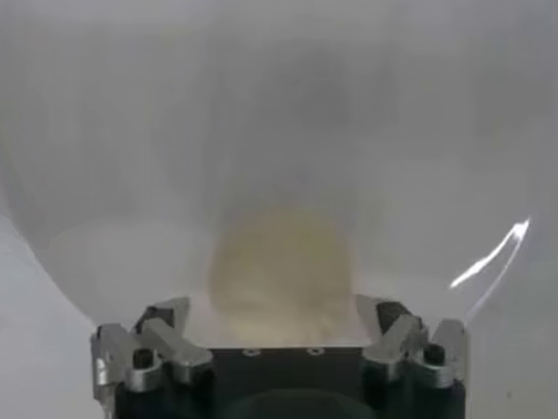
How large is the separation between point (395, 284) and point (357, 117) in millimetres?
103

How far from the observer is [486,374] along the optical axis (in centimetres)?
29.7

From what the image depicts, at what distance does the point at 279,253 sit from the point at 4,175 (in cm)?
15.5

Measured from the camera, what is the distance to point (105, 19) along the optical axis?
22.6cm

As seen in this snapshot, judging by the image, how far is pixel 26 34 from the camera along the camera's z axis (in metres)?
0.216

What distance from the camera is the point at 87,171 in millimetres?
233

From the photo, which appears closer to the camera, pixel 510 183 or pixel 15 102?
pixel 15 102

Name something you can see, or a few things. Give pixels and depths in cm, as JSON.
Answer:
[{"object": "baozi", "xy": [279, 271], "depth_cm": 26.2}]

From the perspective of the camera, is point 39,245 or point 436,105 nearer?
point 39,245

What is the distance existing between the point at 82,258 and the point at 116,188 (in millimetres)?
42

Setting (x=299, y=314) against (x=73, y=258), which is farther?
(x=299, y=314)

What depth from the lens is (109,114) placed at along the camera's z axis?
9.13 inches

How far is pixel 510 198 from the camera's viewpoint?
0.286 metres

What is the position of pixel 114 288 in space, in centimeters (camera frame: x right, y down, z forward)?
(-9.1, 4.3, 24.2)

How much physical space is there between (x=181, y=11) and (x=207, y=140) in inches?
2.77

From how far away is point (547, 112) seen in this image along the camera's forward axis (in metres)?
0.286

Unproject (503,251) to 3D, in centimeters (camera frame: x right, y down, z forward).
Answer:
(14.1, 2.7, 28.8)

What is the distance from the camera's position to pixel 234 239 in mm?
255
